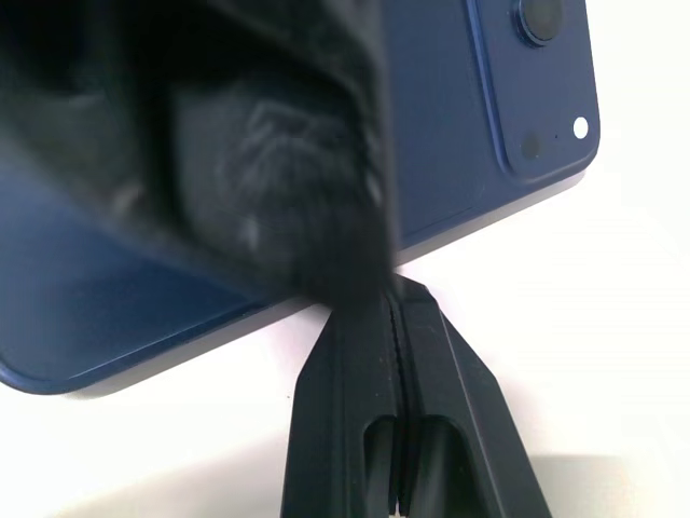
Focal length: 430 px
The point at [371, 422] and the point at [235, 353]: distance? In mm, please. Roughly is fine. 58
What depth does the camera see the point at [474, 187] at? In mm, please. Roughly is fine. 124
How far apart are the point at [474, 187] and the point at [565, 28] in real space, point to point? In mm, please. Roughly is fine. 69
From the camera's point of view, is the point at [371, 422] or the point at [478, 185] farther away? point at [478, 185]
From this vantage point, how far off is the point at [235, 353]? In mm, please. Roughly is fine. 106
What is the depth value of the point at [155, 371]? In mm, please. Roughly is fine. 101
How far does the point at [565, 28] lie from the point of view of this shot? In mm, please. Roughly is fine. 141
Range to the point at [491, 18]? In mm, please. Roughly is fine. 124
